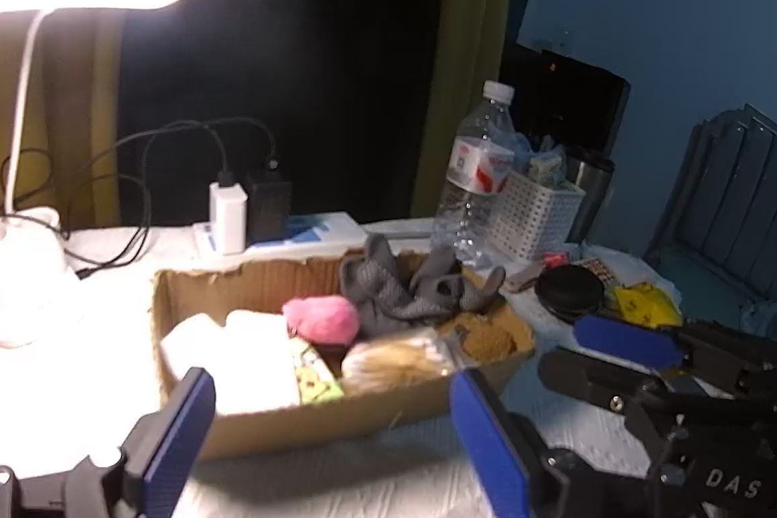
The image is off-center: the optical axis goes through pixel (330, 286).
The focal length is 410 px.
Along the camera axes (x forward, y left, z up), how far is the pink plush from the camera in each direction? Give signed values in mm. (280, 4, -31)
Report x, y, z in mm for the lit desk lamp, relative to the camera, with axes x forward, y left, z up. (281, 268, -8)
